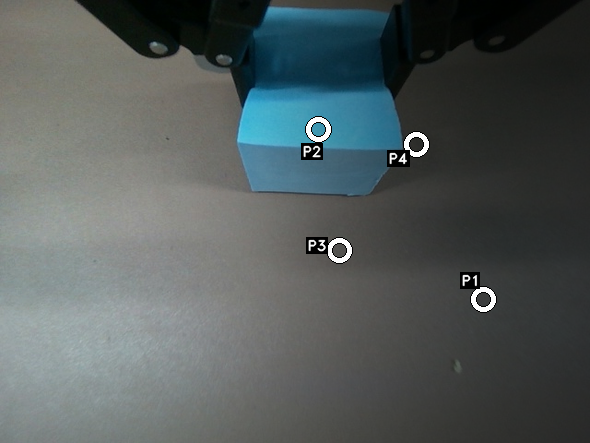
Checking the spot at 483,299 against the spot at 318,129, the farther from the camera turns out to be the spot at 483,299.
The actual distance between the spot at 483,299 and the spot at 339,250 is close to 76 millimetres.
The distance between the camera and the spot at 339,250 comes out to 185 millimetres.
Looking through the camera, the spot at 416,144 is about 197 millimetres away.
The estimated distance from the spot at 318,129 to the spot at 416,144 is 87 millimetres.
